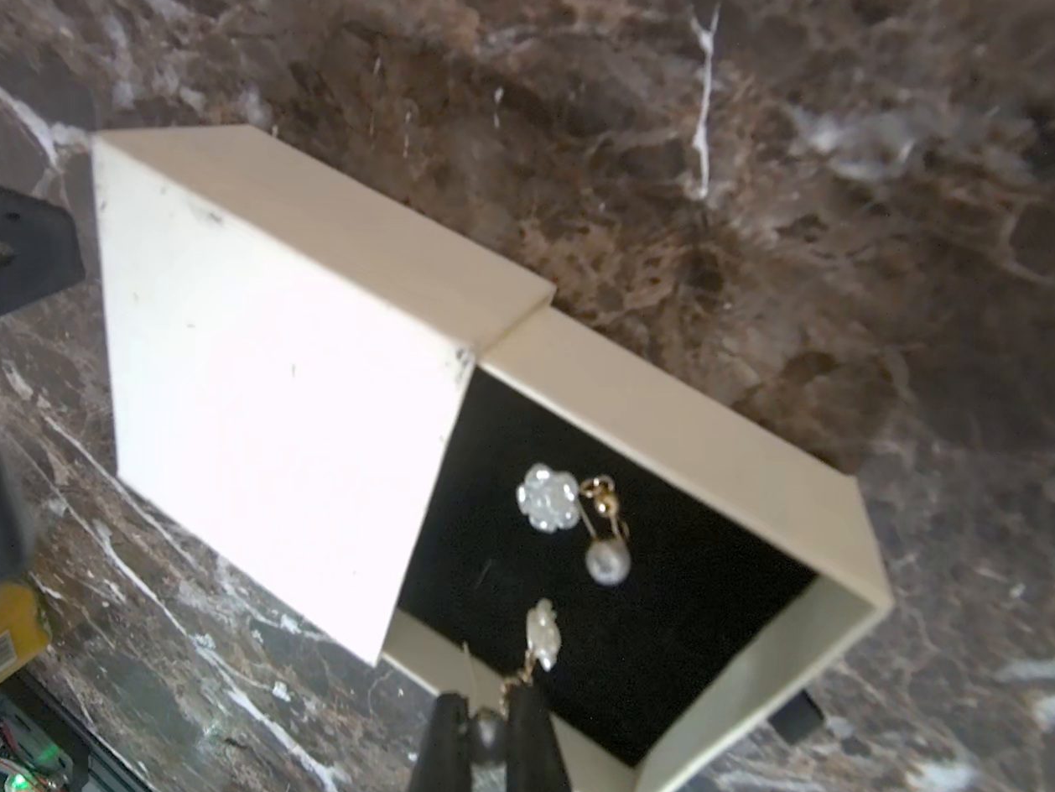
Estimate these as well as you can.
A gripper closing on the cream cardboard jewelry box needs an opening of about 9 cm.
In the real world, the longest dimension of the cream cardboard jewelry box is about 14 cm.
The estimated depth of the earring at (x=605, y=556) from the camera is 10 cm.
